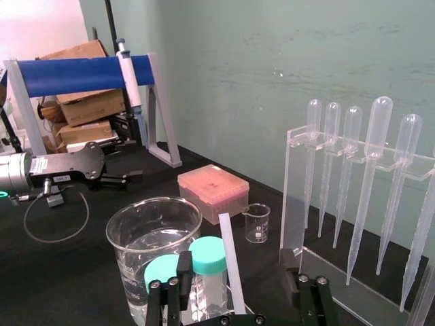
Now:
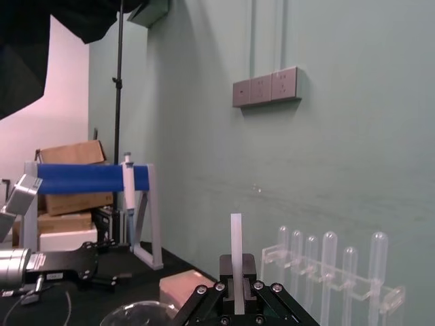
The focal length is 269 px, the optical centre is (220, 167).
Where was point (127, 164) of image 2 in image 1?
[123, 54]
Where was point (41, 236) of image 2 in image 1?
[67, 146]
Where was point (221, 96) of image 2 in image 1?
out of view
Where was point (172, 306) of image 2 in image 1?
[184, 200]
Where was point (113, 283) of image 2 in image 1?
[123, 181]
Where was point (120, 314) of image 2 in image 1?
[131, 212]
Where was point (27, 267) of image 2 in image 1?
[30, 171]
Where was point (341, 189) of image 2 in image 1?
[383, 60]
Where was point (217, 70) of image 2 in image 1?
out of view
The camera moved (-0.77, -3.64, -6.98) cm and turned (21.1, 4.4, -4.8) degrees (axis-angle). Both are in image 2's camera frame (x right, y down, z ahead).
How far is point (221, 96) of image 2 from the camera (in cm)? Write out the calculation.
In image 1: out of view, so can't triangulate
Estimated depth ≈ 106.0 cm
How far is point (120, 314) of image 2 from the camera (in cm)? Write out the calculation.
In image 1: (131, 212)
Lens distortion: small
With the camera's turn undone = (131, 212) rotated by (-21.1, -4.4, 4.8) degrees = (84, 319)
Parallax in x = 84 - 120 = -36 px
Pixels from centre = 84 - 220 = -136 px
Depth = (focal length * move right - pixels from centre * move ahead) / parallax = (269 * (-0.77) - (-136) * (-6.98)) / (-36) = (-207.13 - 949.28) / (-36) = -1156.41 / (-36) = 32.1 cm
